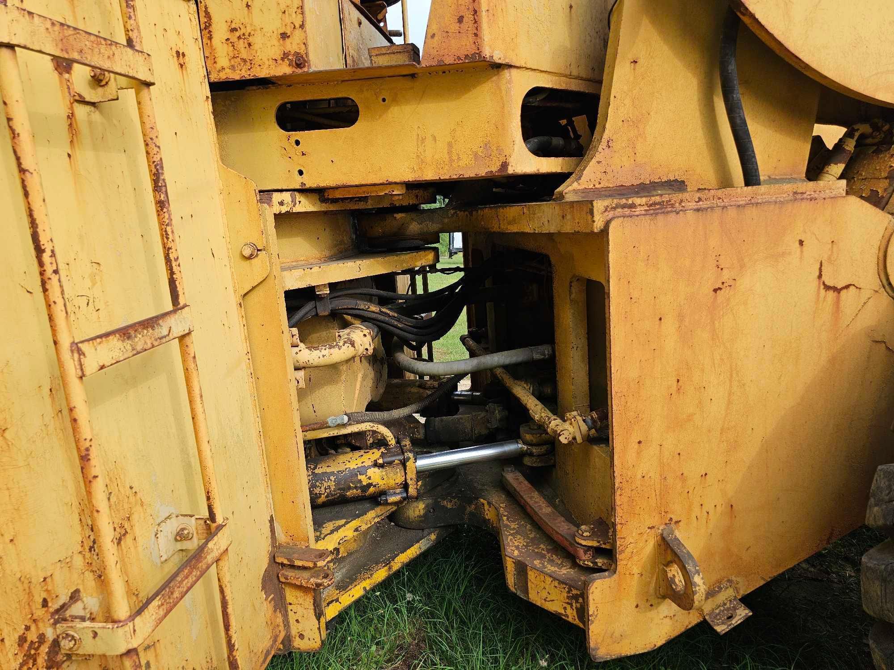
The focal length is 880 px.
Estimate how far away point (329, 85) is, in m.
3.013
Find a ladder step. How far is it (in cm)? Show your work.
Pixel: (130, 340)
Edges: (74, 362), (190, 316)
Apparent size = sqrt((190 - 74)^2 + (362 - 316)^2) = 125 px
True size ≈ 29.4 cm
Distance = focal length * true size / apparent size = 880 * 29.4 / 125 = 207.0 cm
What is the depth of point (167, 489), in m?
2.323
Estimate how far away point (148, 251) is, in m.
2.274
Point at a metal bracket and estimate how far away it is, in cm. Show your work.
Pixel: (146, 610)
Edges: (75, 653), (229, 544)
Apparent size = sqrt((229 - 75)^2 + (653 - 544)^2) = 189 px
True size ≈ 43.9 cm
Distance = focal length * true size / apparent size = 880 * 43.9 / 189 = 204.4 cm
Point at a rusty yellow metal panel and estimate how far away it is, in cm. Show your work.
Pixel: (390, 130)
Edges: (221, 144), (596, 87)
Apparent size = sqrt((596 - 221)^2 + (144 - 87)^2) = 379 px
True size ≈ 131.5 cm
Distance = focal length * true size / apparent size = 880 * 131.5 / 379 = 305.3 cm
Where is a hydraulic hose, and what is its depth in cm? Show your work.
Pixel: (736, 100)
Edges: (727, 9), (749, 184)
Apparent size = sqrt((749 - 727)^2 + (184 - 9)^2) = 176 px
True size ≈ 59.0 cm
Distance = focal length * true size / apparent size = 880 * 59.0 / 176 = 295.0 cm
